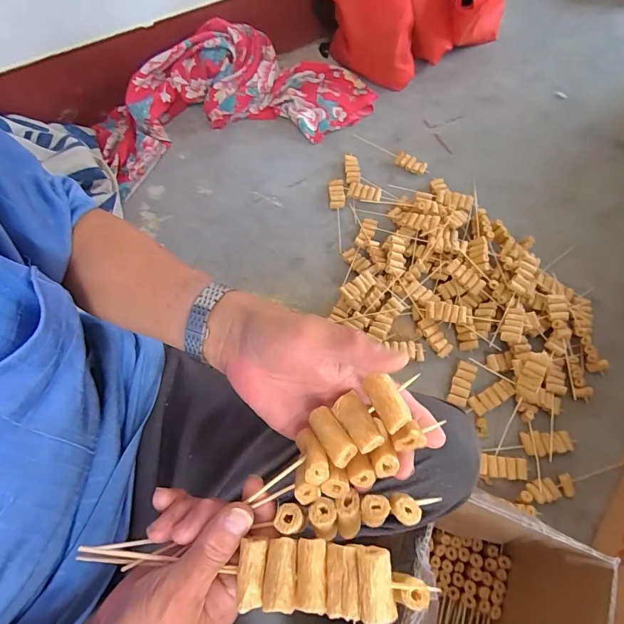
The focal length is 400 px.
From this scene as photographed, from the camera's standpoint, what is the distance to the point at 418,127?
3.830ft

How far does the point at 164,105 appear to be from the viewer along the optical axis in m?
1.08

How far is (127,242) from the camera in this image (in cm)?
33.3

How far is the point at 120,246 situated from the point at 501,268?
804 millimetres

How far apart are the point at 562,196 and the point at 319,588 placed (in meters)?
1.16

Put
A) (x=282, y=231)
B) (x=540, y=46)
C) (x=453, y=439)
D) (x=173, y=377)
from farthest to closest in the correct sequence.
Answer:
(x=540, y=46)
(x=282, y=231)
(x=173, y=377)
(x=453, y=439)

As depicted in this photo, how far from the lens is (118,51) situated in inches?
39.89

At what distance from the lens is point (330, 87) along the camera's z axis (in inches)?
46.35

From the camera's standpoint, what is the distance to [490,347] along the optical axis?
84.3cm

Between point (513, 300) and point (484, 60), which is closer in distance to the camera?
point (513, 300)

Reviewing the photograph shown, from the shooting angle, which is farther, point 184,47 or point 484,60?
point 484,60

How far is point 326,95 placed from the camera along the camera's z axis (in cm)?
115.2

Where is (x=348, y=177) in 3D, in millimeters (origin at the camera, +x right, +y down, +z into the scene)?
(96, -351, 1050)

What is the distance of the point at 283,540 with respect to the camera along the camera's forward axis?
0.819 ft

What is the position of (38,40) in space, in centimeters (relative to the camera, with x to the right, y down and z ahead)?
(-64.0, -63.7, 94.1)

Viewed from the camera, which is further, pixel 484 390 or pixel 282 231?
pixel 282 231

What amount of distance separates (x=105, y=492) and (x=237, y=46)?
109.4 centimetres

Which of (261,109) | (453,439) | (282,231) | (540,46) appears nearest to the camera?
(453,439)

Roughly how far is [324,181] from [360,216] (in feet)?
0.47

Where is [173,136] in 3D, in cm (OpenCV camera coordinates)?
(-38.4, -48.7, 111.4)

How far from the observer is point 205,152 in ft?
3.62

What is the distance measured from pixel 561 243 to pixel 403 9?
0.71 metres

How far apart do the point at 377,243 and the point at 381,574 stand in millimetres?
790
